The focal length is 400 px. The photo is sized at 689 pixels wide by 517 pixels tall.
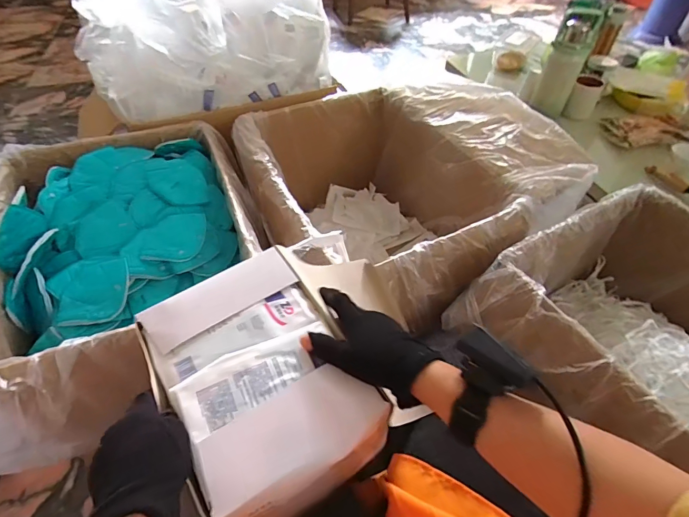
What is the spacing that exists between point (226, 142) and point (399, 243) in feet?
1.605

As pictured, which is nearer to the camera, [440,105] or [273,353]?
[273,353]

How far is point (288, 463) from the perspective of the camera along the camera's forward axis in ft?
1.244

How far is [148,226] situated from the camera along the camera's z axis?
775 mm

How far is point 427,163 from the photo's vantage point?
938mm

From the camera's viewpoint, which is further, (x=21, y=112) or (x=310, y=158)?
(x=21, y=112)

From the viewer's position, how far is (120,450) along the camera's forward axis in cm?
34.3

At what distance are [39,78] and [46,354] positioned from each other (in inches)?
89.82

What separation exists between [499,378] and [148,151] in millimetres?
848

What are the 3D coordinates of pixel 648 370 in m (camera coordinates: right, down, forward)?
(0.464, 0.172, 0.600)

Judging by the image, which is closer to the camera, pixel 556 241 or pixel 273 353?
pixel 273 353

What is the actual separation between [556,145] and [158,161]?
0.813 metres

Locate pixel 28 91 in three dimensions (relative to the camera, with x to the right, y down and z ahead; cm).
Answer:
(-162.1, -85.6, 204.1)

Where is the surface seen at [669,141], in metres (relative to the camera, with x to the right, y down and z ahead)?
(0.830, -0.298, 1.001)

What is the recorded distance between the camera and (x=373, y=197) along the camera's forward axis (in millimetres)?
1139

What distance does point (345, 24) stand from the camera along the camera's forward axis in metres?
2.493

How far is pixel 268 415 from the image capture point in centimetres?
39.7

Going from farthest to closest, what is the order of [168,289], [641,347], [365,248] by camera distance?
[365,248] → [168,289] → [641,347]

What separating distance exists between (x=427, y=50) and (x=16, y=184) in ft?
6.819

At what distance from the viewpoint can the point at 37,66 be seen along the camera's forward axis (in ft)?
7.253

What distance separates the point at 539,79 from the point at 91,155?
1154 mm

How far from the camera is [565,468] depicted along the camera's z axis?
296mm

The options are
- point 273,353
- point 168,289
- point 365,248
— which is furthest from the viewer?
point 365,248
